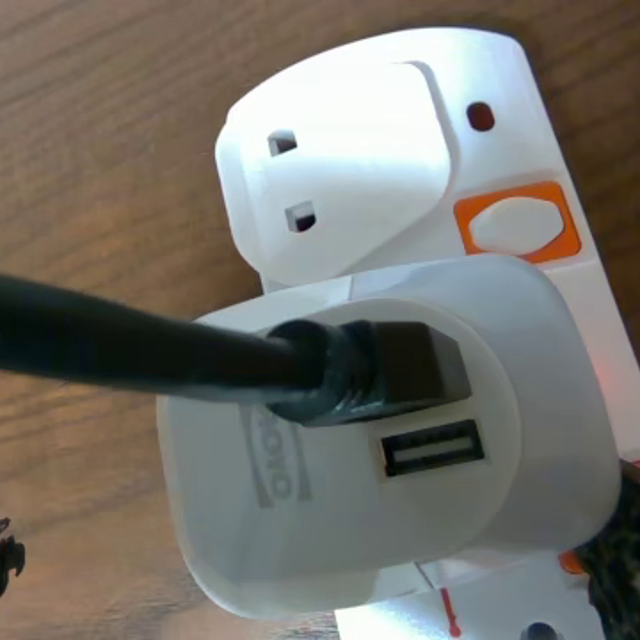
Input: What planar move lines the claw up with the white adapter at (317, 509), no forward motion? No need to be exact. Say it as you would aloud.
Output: eight millimetres to the right, twelve millimetres up
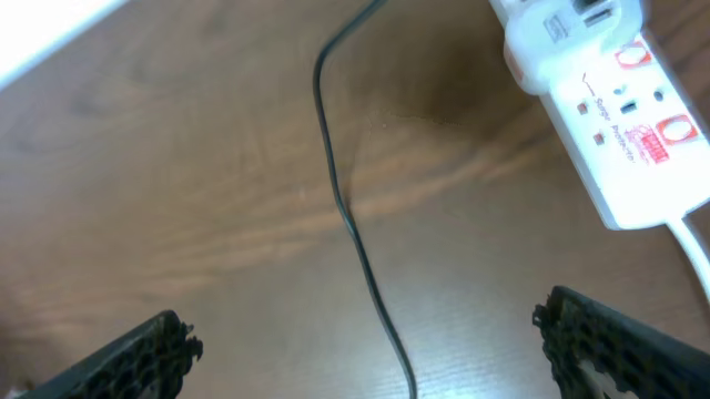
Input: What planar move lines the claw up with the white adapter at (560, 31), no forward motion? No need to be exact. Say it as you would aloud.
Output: one hundred nineteen millimetres to the right, seventy-three millimetres up
